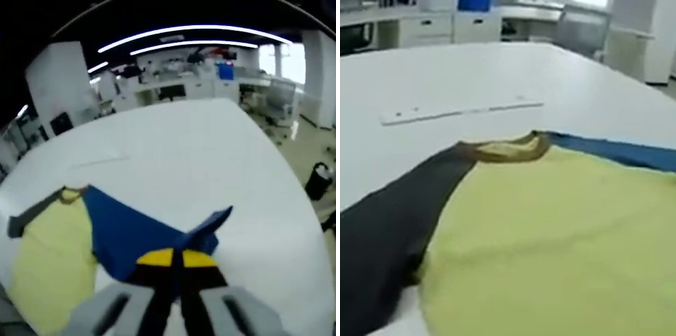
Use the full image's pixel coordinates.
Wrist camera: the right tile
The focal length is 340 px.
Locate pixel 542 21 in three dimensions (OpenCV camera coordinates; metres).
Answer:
(0.341, -1.462, 3.110)

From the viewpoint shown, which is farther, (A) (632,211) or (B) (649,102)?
(B) (649,102)

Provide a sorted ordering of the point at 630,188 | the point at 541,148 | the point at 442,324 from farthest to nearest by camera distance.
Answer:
the point at 541,148 > the point at 630,188 > the point at 442,324

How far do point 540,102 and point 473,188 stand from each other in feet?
1.080

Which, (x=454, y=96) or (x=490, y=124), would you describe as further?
(x=454, y=96)

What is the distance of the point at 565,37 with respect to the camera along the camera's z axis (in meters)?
2.688

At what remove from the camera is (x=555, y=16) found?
10.081ft

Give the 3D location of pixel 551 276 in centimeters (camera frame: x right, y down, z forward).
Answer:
(3.6, 8.9, 26.8)

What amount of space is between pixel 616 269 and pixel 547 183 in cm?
13.6

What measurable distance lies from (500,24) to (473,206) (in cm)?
250.3

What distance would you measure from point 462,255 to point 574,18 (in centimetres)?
283.0

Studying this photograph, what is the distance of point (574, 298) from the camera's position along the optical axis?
0.250 metres

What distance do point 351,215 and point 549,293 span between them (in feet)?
0.672

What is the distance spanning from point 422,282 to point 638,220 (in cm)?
23.6

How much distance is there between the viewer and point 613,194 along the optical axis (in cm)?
38.2

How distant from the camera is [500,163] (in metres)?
0.413

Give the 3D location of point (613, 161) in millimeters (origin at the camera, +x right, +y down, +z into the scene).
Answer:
(145, -12, 454)

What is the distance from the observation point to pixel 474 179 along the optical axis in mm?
379

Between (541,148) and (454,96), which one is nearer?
(541,148)

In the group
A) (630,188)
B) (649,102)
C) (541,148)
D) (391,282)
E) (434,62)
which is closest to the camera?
(391,282)

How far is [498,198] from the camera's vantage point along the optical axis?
35.2cm

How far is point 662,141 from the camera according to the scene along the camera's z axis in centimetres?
56.1

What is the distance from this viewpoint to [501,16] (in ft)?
8.234
